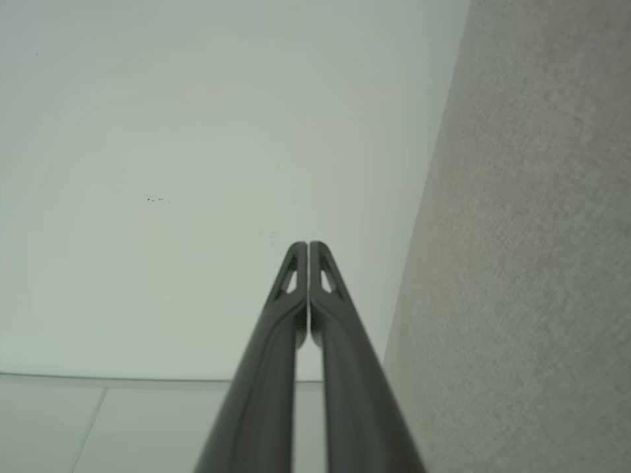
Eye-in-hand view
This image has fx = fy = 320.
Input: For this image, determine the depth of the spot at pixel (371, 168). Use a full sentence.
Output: The spot at pixel (371, 168) lies at roughly 25.1 in from the camera.
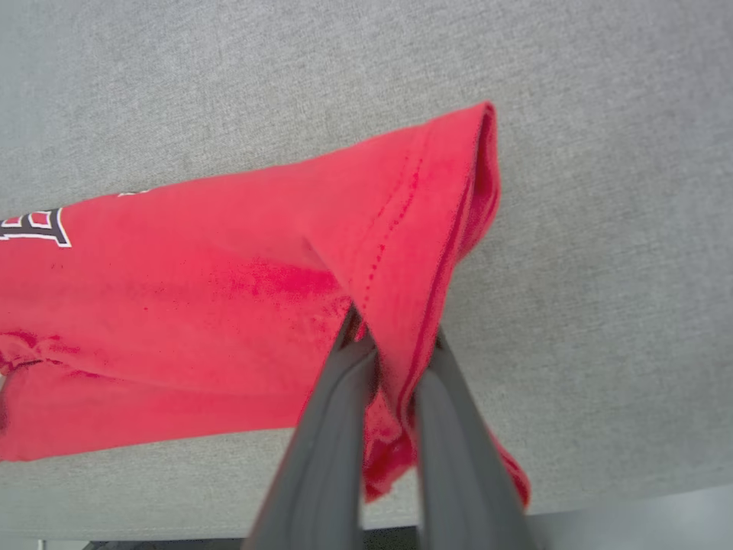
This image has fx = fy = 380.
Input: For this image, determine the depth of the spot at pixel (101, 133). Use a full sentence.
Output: The spot at pixel (101, 133) lies at roughly 9.0 in from the camera.
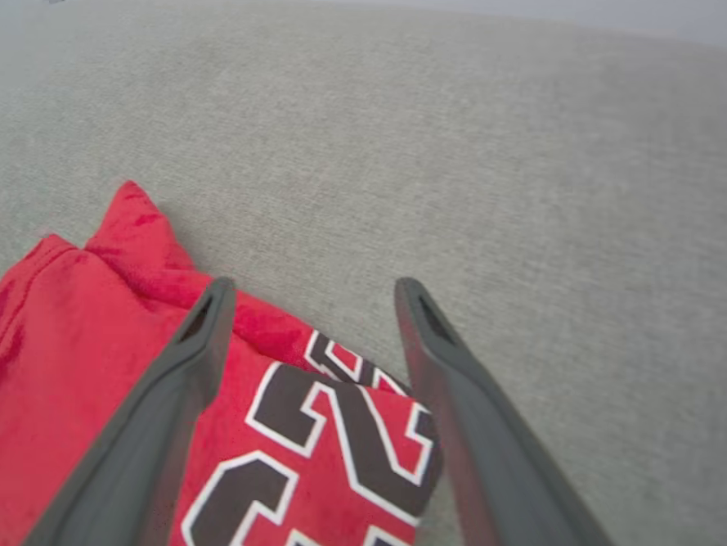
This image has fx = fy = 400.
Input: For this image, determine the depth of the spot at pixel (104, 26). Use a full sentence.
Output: The spot at pixel (104, 26) lies at roughly 15.8 in from the camera.
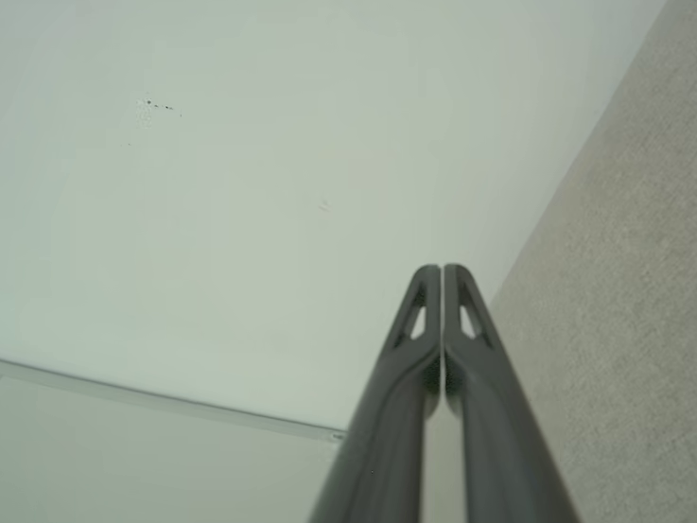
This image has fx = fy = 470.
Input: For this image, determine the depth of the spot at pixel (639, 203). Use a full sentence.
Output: The spot at pixel (639, 203) lies at roughly 10.2 in from the camera.
